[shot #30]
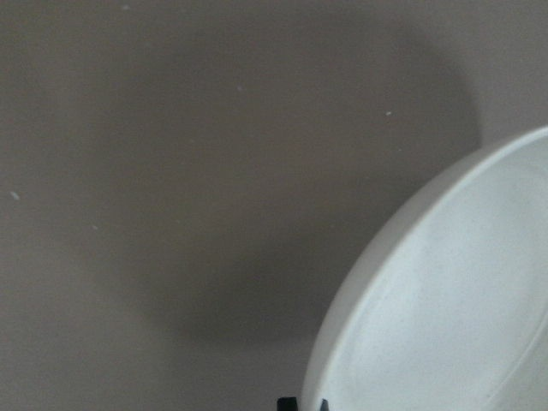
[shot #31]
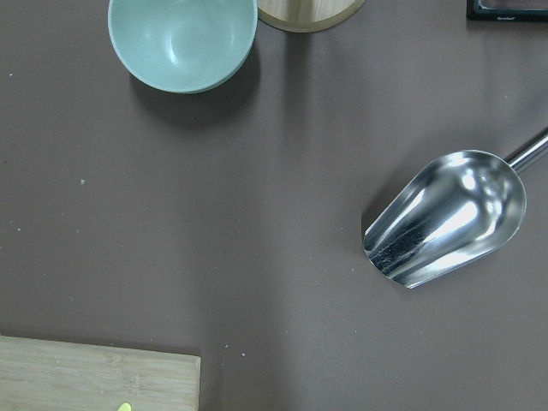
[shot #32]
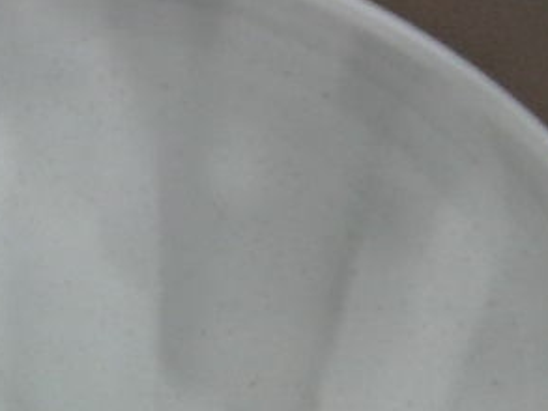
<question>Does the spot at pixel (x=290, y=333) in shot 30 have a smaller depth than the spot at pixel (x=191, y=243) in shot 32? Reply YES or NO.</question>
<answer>NO</answer>
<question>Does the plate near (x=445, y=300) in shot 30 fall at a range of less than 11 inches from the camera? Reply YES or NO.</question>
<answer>YES</answer>
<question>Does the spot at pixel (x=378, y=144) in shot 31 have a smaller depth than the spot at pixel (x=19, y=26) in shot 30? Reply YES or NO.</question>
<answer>NO</answer>
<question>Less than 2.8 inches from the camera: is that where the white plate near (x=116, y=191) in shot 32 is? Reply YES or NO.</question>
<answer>NO</answer>
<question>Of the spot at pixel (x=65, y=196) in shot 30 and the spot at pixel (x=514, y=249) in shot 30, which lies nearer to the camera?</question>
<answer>the spot at pixel (x=65, y=196) in shot 30</answer>
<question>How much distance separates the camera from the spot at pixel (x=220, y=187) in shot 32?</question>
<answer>6.1 inches</answer>
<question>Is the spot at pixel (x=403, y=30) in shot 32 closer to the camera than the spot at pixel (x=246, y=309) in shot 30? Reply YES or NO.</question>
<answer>YES</answer>
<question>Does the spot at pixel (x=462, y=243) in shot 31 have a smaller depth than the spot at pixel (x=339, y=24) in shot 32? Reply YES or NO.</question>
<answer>NO</answer>
